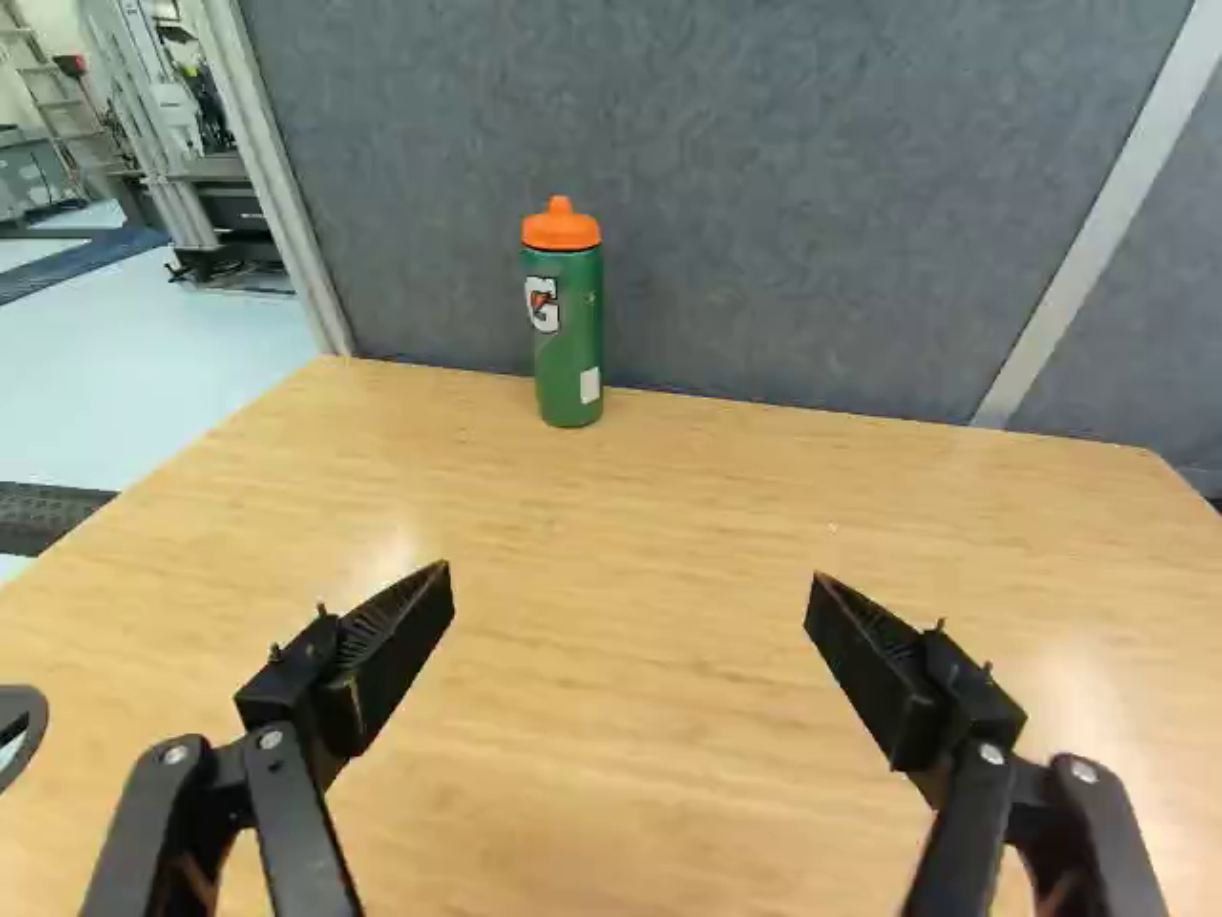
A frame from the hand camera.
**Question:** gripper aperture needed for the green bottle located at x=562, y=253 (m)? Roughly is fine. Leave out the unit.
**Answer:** 0.07

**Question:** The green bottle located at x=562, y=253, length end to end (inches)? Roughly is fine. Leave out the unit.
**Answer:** 8

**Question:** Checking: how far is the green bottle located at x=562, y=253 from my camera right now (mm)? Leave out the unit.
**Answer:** 392

